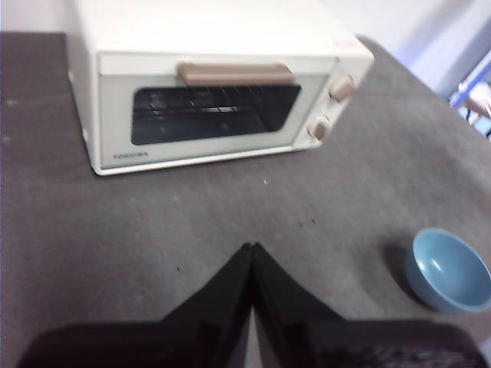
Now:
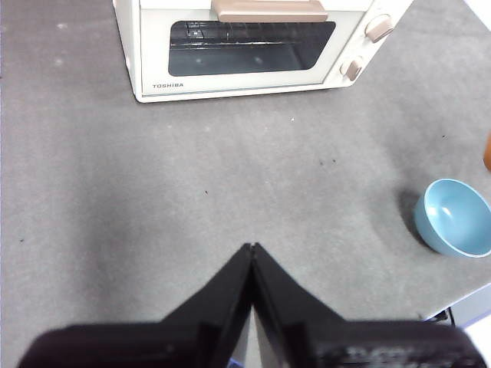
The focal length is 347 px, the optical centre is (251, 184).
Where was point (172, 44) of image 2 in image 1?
[134, 112]
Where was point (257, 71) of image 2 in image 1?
[225, 135]
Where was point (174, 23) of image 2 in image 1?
[137, 90]
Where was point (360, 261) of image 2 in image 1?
hidden
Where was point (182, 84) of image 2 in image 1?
[145, 153]
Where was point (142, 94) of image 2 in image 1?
[101, 166]
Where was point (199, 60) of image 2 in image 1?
[163, 129]
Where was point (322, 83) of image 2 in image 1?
[291, 144]
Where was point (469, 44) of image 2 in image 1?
[419, 103]
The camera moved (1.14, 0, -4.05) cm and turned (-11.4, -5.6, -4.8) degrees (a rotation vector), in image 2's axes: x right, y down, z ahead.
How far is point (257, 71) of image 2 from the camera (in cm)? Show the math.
Match in image 1: (225, 135)
Lens distortion: small
Corrected for the turn = (225, 135) rotated by (11.4, 5.6, 4.8) degrees = (266, 61)
Parallax in y = 61 - 71 = -10 px
Pixels from centre = 61 - 184 = -123 px
Depth = (focal length × move down - pixels from centre × move ahead) / parallax = (347 × 0 - (-123) × (-4.05)) / (-10) = (0 - 498.15) / (-10) = -498.15 / (-10) = 49.8 cm
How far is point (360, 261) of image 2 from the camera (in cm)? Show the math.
Match in image 1: hidden, so can't triangulate
Depth ≈ 48.1 cm
